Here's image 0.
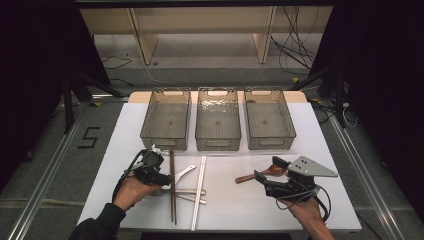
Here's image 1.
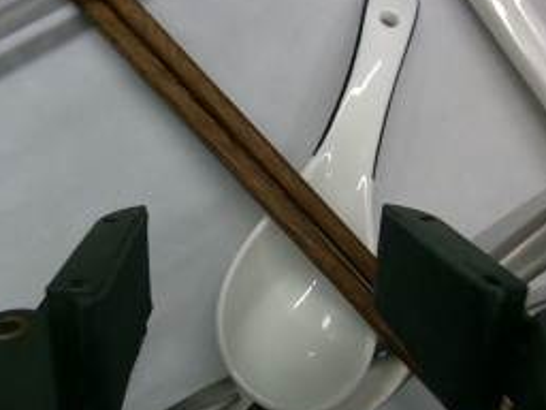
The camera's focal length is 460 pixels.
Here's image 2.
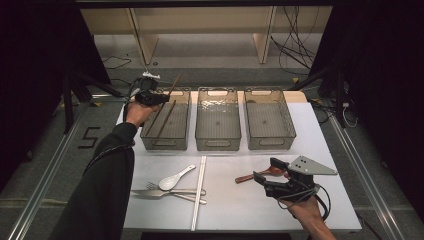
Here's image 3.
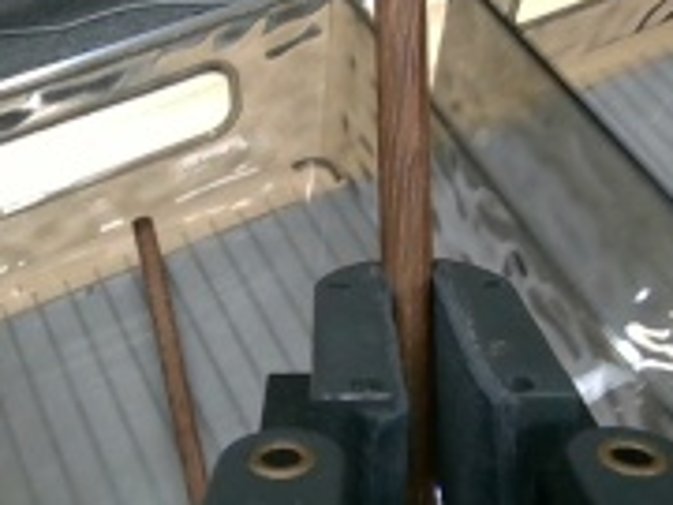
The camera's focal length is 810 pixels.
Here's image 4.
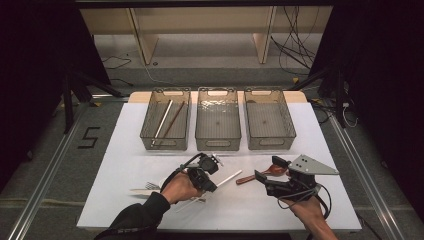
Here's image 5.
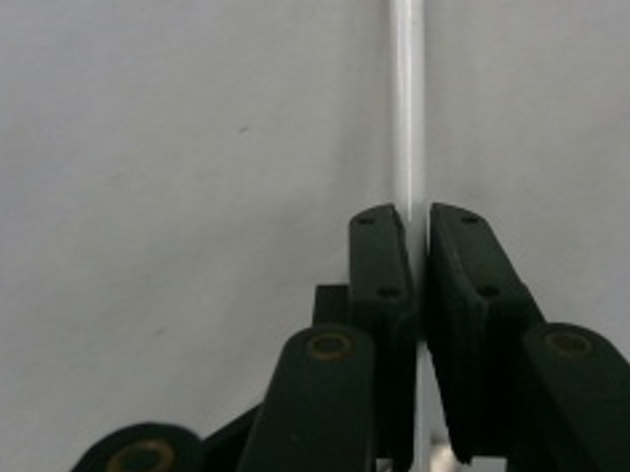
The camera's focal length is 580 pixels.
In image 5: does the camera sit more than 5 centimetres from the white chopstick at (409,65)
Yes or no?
Yes
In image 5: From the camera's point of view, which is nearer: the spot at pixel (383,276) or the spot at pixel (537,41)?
spot at pixel (383,276)
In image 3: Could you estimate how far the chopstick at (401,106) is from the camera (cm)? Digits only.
9.0
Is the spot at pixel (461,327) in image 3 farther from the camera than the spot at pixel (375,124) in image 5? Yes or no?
No
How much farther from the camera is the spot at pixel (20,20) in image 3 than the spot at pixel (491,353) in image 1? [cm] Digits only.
119.7
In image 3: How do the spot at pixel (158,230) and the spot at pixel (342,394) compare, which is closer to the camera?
spot at pixel (342,394)
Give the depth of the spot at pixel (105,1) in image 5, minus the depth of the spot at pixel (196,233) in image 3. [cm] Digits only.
-15.3
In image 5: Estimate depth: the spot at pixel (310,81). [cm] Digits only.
12.1
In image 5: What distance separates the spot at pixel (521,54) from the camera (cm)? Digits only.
12.4
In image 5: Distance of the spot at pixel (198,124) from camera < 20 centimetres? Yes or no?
Yes
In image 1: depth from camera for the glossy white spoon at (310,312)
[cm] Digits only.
13.5
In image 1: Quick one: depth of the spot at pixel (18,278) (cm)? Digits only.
12.8
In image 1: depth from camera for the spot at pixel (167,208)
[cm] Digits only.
13.8
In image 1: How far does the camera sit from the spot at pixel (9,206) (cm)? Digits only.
13.1
